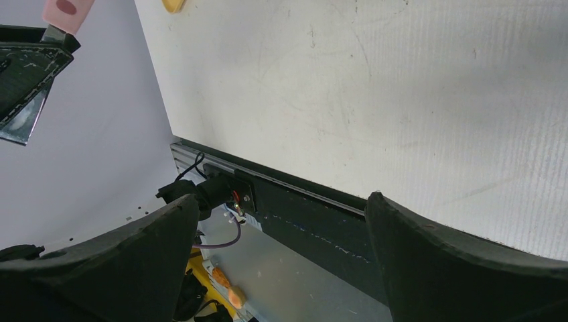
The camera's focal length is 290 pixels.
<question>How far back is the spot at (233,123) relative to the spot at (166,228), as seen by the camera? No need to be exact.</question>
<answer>436 mm</answer>
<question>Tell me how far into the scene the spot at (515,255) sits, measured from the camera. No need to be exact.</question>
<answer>69 mm</answer>
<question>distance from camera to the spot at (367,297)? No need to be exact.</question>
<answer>439 mm</answer>
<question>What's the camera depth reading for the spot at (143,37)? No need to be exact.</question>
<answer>740 mm</answer>
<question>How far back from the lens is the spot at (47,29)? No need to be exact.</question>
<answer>212 mm</answer>
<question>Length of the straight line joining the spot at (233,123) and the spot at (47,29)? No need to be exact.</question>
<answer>342 mm</answer>
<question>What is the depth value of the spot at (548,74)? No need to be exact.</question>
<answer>203 mm</answer>
